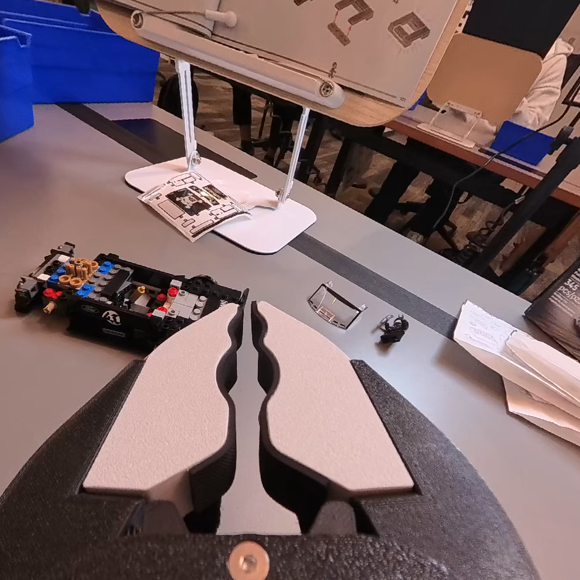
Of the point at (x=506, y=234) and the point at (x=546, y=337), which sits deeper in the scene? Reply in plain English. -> The point at (x=506, y=234), it's more distant.
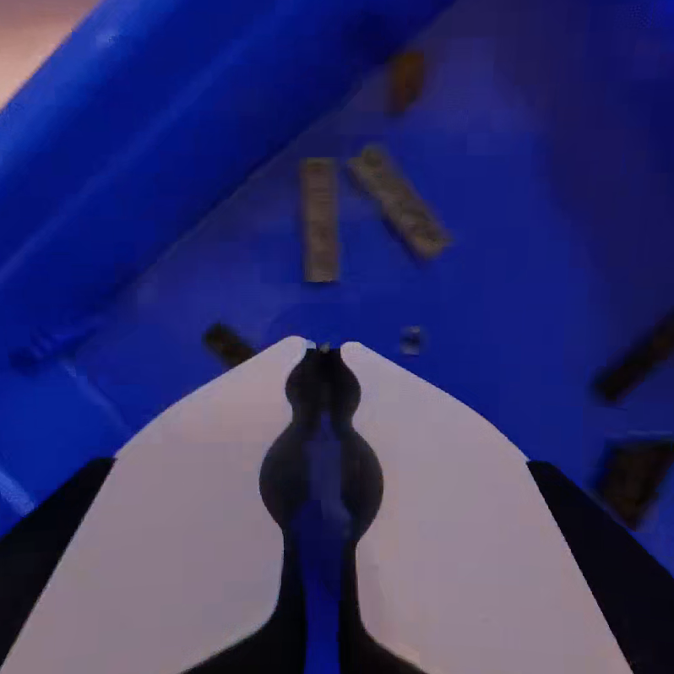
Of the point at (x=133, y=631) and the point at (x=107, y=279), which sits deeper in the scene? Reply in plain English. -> The point at (x=107, y=279), it's more distant.
